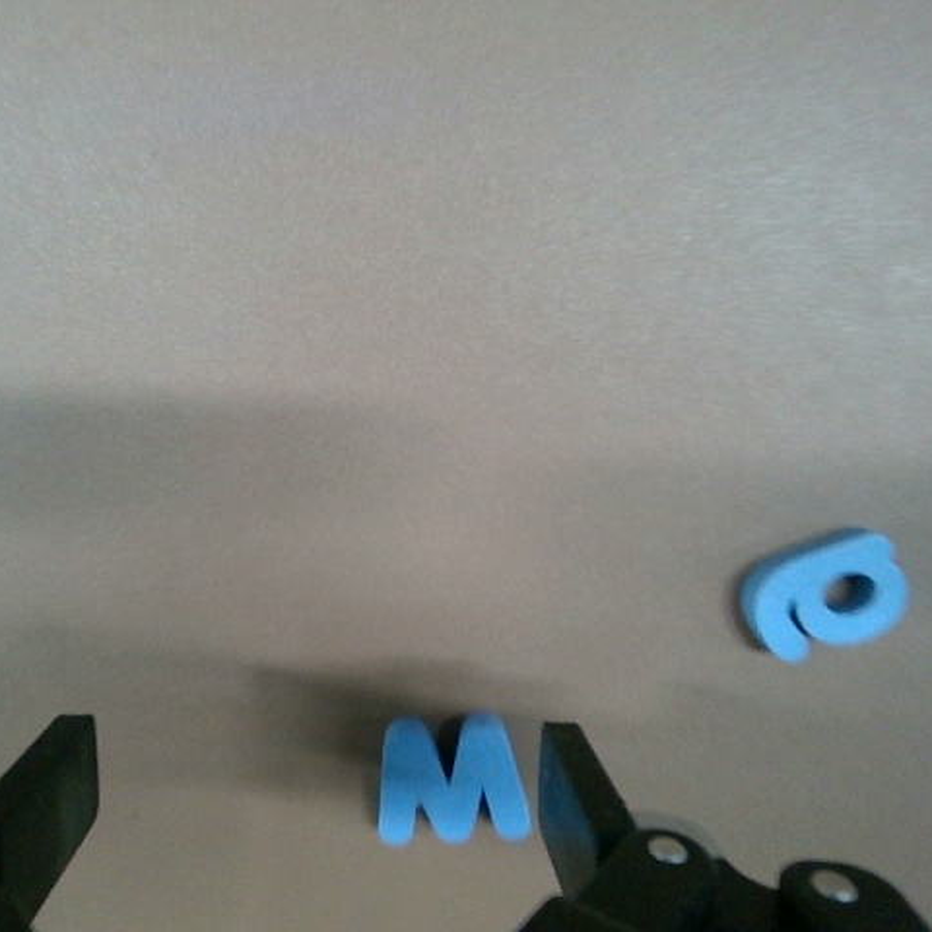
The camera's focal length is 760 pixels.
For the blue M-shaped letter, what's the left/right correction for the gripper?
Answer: 33 millimetres to the right
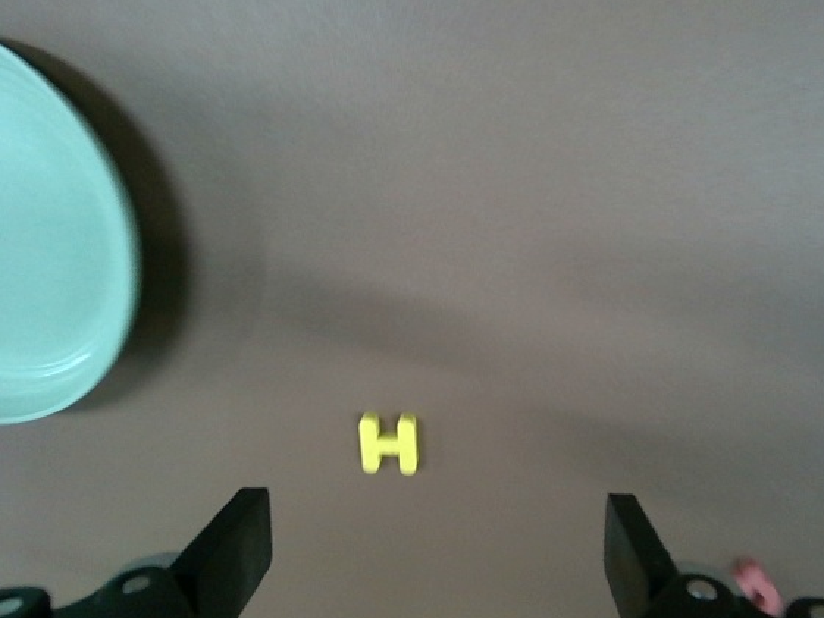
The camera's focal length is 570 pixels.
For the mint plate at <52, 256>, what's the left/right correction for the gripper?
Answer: 205 millimetres to the left
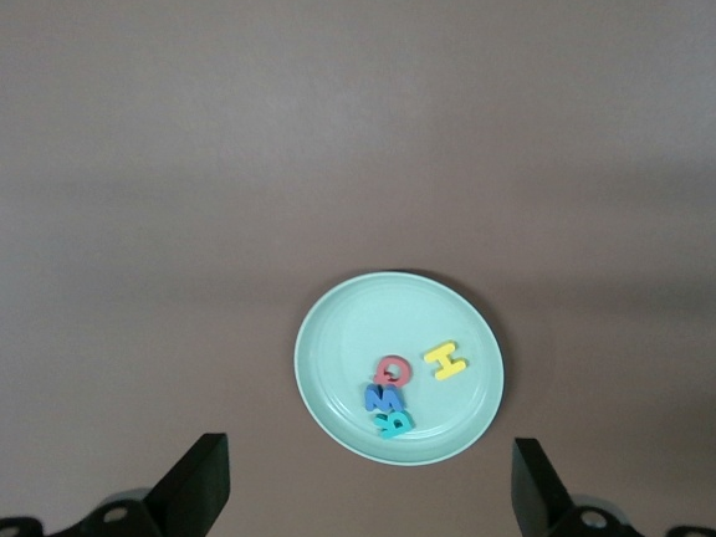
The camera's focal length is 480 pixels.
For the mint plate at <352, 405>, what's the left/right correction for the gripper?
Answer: 41 millimetres to the left
